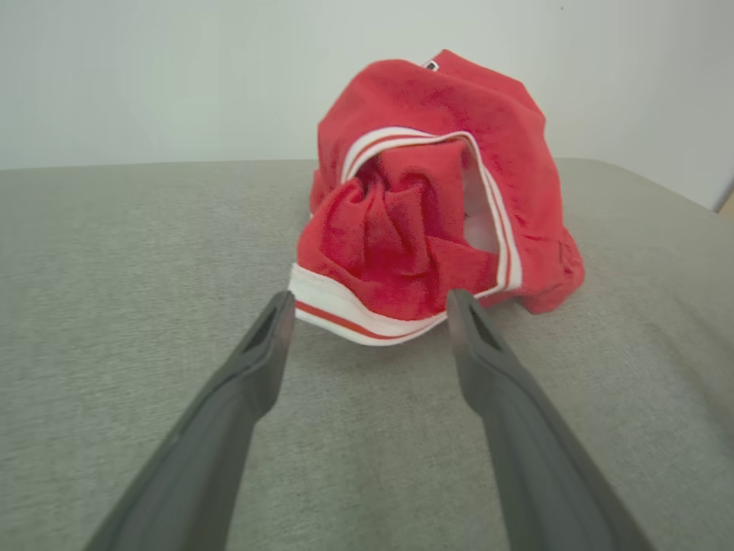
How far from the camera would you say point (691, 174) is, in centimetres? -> The camera is 102.8 centimetres from point (691, 174).
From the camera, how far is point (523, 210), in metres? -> Depth: 0.205 metres.
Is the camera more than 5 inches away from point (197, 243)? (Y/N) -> Y
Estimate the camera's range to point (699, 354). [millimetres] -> Around 254 millimetres.
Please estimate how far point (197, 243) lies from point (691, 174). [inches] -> Around 52.0 inches.
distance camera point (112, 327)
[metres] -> 0.192 metres from the camera.
